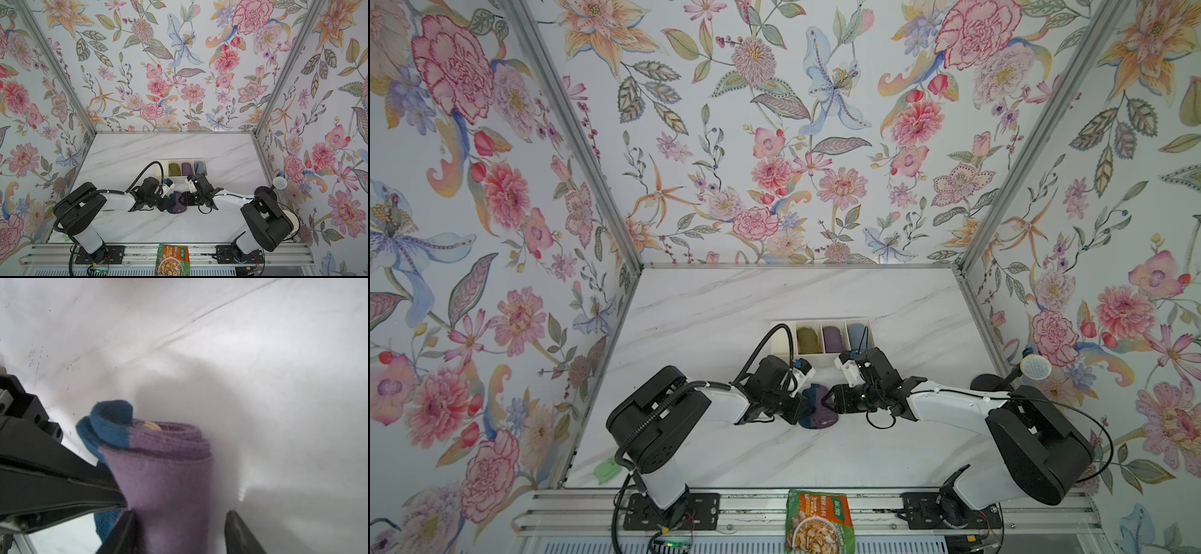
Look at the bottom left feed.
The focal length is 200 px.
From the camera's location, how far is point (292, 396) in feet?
0.289

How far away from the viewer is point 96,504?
11.4 centimetres

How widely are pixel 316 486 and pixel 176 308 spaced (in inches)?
4.39

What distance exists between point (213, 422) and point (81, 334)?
5.78 inches

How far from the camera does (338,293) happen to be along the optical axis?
0.252ft

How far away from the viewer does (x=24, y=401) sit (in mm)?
131

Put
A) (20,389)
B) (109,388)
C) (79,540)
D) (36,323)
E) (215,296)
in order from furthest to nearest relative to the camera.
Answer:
(36,323) > (79,540) > (109,388) > (20,389) > (215,296)

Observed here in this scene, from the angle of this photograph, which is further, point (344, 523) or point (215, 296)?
point (215, 296)

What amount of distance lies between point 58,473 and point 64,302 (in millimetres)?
167

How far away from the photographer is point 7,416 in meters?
0.104

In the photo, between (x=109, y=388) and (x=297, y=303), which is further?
(x=109, y=388)

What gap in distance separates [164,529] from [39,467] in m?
0.070

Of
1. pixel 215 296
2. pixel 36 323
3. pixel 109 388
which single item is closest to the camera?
pixel 215 296

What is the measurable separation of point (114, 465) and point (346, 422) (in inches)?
3.77

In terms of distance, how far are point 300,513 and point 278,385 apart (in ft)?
0.177

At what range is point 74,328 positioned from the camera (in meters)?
0.183

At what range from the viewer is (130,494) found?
90 mm

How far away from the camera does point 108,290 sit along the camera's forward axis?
15.2 centimetres

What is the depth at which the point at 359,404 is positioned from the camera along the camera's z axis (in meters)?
0.077

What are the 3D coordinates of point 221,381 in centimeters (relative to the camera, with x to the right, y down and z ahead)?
(2.0, -1.7, 10.5)

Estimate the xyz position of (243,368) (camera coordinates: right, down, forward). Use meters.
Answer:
(0.029, -0.022, 0.098)

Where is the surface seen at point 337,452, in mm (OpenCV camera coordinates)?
(61, 14, 82)

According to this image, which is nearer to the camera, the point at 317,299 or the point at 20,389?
the point at 317,299
